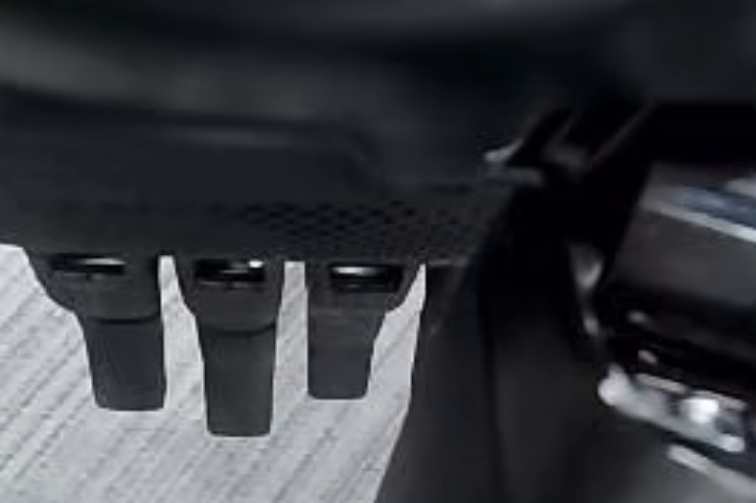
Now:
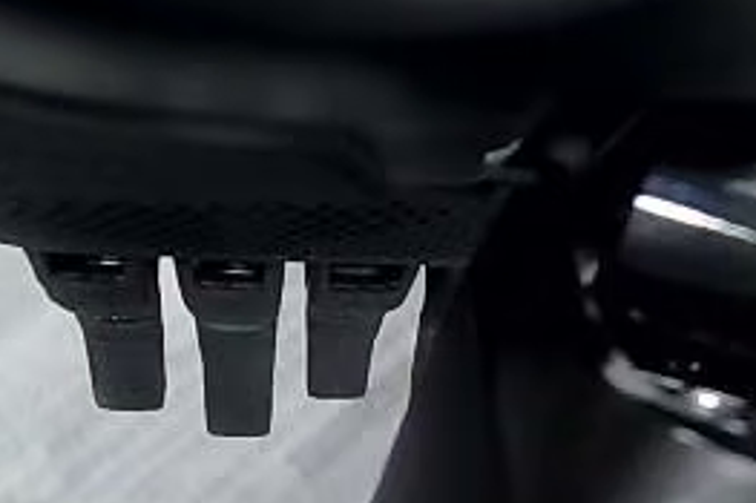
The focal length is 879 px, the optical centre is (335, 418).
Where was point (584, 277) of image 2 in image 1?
on the gripper
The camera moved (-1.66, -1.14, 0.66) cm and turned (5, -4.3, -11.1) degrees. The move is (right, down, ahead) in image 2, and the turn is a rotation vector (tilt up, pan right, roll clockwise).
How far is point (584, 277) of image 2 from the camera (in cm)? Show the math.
Same point in image 1: it moves with the camera, so can't triangulate
Estimated depth ≈ 6.0 cm
